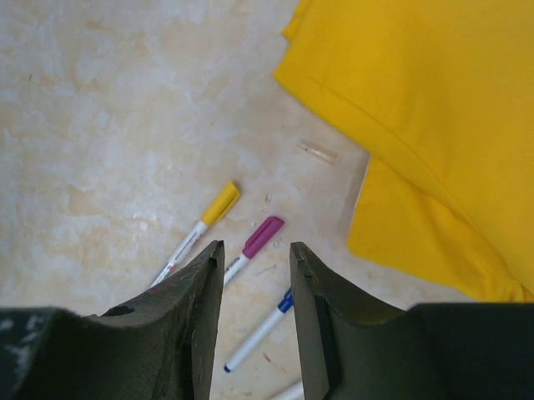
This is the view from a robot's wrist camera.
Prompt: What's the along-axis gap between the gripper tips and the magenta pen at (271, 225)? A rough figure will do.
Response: The axial distance from the jaws to the magenta pen at (271, 225) is 8 cm.

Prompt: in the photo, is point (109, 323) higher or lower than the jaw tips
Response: Point (109, 323) is lower in the photo.

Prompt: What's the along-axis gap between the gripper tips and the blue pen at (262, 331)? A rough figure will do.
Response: The axial distance from the jaws to the blue pen at (262, 331) is 1 cm.

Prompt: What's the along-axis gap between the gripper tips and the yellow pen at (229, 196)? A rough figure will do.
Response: The axial distance from the jaws to the yellow pen at (229, 196) is 10 cm.

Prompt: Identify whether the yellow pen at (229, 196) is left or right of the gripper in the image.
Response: With the gripper as reference, the yellow pen at (229, 196) sits to the left.

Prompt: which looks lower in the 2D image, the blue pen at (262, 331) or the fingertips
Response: The blue pen at (262, 331) is lower in the 2D image.

